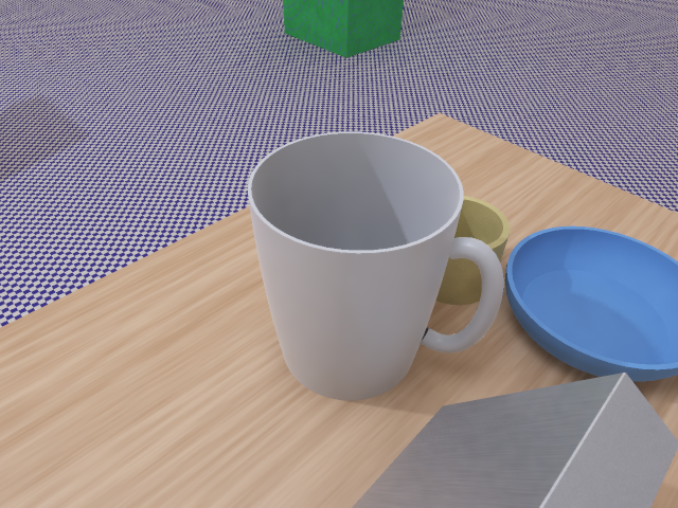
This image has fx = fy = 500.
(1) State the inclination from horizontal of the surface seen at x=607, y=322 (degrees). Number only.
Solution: 0
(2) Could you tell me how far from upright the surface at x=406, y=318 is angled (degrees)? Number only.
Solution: 4
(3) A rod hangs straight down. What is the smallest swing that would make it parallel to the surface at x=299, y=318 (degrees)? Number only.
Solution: 4
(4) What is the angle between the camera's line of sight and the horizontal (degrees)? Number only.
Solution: 41
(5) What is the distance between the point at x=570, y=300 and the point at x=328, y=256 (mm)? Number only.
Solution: 214
